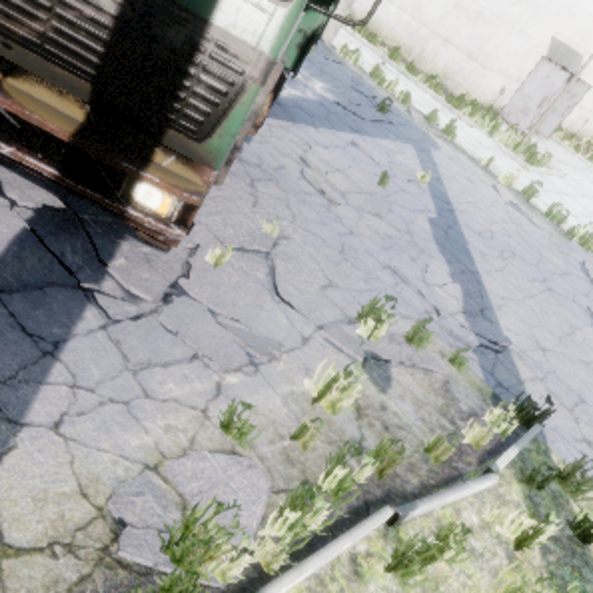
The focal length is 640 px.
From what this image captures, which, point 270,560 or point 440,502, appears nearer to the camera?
point 270,560

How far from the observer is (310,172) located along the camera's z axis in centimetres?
955

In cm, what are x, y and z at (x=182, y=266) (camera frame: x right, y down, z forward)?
(-108, -27, 591)

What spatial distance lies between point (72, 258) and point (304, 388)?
2.21 m

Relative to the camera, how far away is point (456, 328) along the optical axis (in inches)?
314

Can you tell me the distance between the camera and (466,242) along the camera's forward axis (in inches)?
432

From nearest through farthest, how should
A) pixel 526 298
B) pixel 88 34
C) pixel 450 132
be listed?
pixel 88 34 < pixel 526 298 < pixel 450 132

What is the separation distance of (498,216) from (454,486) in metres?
9.08

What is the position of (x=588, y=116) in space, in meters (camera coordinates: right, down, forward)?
(12.31, -7.61, 30.01)

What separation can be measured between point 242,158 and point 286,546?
6115 millimetres

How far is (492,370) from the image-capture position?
769 centimetres

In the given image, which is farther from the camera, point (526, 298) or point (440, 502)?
point (526, 298)

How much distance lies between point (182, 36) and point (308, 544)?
3.19 metres

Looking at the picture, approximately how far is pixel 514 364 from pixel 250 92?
563cm

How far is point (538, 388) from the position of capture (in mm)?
7972

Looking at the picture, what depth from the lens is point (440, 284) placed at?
8.85m

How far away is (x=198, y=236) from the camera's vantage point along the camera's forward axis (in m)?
6.40

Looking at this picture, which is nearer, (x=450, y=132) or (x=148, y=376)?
(x=148, y=376)

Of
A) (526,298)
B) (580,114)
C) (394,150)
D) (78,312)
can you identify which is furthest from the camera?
(580,114)

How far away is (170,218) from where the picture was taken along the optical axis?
4.17 meters

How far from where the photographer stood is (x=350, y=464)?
4.99m

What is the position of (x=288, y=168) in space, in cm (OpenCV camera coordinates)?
(-17, -181, 937)

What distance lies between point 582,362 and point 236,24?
7601 mm
